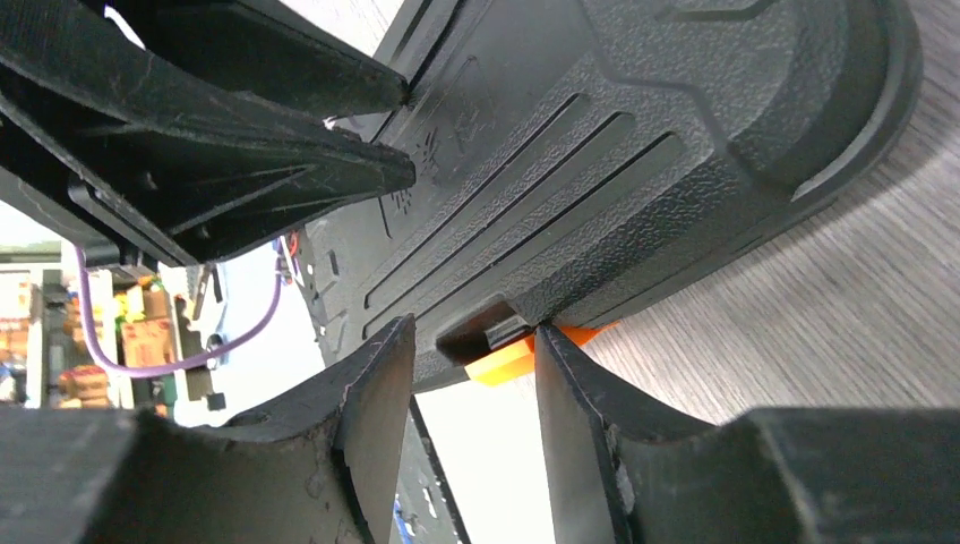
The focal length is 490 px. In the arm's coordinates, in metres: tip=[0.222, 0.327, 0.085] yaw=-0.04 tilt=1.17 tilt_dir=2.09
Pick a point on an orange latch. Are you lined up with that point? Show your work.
Orange latch: at (506, 362)
Going straight down, the gripper lands at: (500, 327)
Gap right in the image ≈ -0.004 m
Gap up in the image ≈ -0.012 m
Image right, in the arm's axes = (cos(yaw), sin(yaw)) = (cos(-0.04), sin(-0.04)) = (0.999, -0.040)
Image up, in the arm's axes = (-sin(yaw), cos(yaw)) = (0.040, 0.999)
Move = gap right * image right + gap up * image up = -0.004 * (0.999, -0.040) + (-0.012) * (0.040, 0.999) = (-0.004, -0.012) m
New position = tip + move = (0.222, 0.327) + (-0.004, -0.012) = (0.218, 0.315) m
Distance to move = sqrt((-0.004)^2 + (-0.012)^2) = 0.013 m
Lined up (within 0.02 m)? 0.013 < 0.02, so yes
